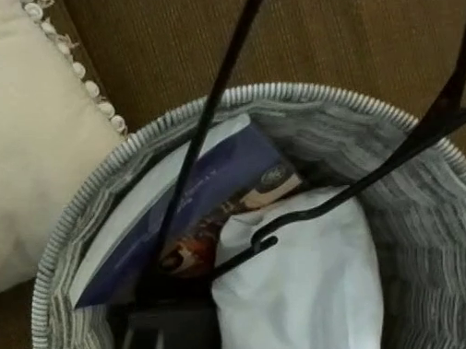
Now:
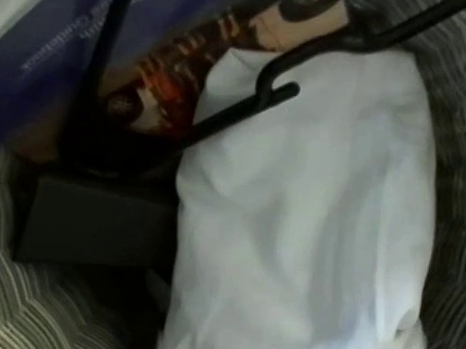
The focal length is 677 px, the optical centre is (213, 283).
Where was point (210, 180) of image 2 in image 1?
[235, 291]
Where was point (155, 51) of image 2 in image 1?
[186, 230]
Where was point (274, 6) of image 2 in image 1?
[253, 190]
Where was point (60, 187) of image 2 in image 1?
[141, 317]
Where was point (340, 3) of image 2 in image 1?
[294, 175]
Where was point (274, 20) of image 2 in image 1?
[254, 195]
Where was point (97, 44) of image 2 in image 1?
[157, 237]
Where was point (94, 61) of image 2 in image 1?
[154, 250]
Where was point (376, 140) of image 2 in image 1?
[335, 250]
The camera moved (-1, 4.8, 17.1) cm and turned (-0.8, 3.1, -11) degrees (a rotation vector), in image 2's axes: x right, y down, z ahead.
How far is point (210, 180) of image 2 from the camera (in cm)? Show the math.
Same point in image 1: (235, 291)
Lens distortion: small
Corrected for the turn = (235, 291) rotated by (0.8, -3.1, 11) degrees = (198, 282)
Shift in y = 282 - 180 = 102 px
Pixels from centre = 282 - 283 = -1 px
Depth = (focal length * move down - pixels from centre * move ahead) / shift = (677 * 4.8 - (-1) * 17.1) / 102 = (3249.6 - (-17.1)) / 102 = 3266.7 / 102 = 32.0 cm
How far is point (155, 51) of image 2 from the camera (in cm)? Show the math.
Same point in image 1: (186, 230)
Lens distortion: small
Corrected for the turn = (186, 230) rotated by (0.8, -3.1, 11) degrees = (161, 213)
Shift in y = 213 - 51 = 162 px
Pixels from centre = 213 - 283 = -70 px
Depth = (focal length * move down - pixels from centre * move ahead) / shift = (677 * 4.8 - (-70) * 17.1) / 162 = (3249.6 - (-1197)) / 162 = 4446.6 / 162 = 27.4 cm
